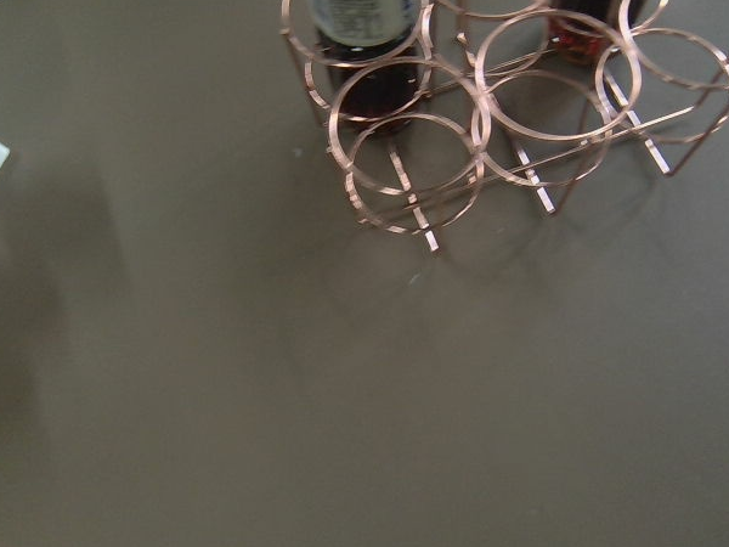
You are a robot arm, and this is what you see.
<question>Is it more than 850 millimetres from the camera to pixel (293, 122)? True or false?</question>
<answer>false</answer>
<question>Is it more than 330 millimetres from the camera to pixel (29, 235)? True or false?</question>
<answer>true</answer>
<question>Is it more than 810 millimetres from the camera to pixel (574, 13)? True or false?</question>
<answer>false</answer>
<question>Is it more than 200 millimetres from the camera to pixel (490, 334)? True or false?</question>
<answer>true</answer>
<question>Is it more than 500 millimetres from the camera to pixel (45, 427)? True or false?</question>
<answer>false</answer>
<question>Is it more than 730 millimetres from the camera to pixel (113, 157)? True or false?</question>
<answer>false</answer>
